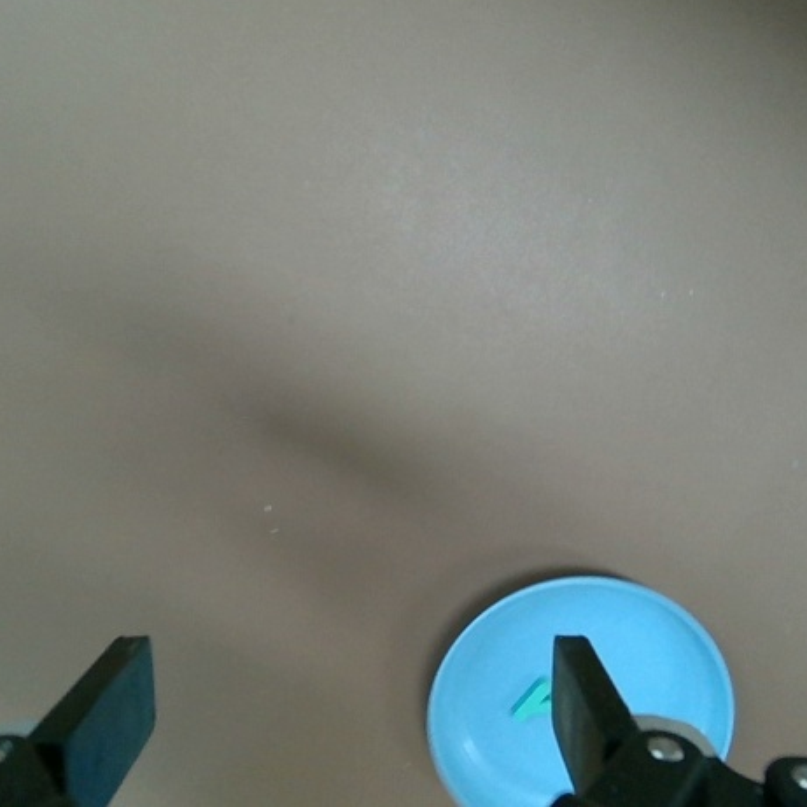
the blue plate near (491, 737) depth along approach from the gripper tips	28.1 centimetres.
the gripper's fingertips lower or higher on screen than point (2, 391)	Lower.
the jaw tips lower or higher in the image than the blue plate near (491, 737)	Higher.
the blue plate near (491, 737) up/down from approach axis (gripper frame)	19.8 centimetres down.
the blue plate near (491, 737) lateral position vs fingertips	7.4 centimetres right.
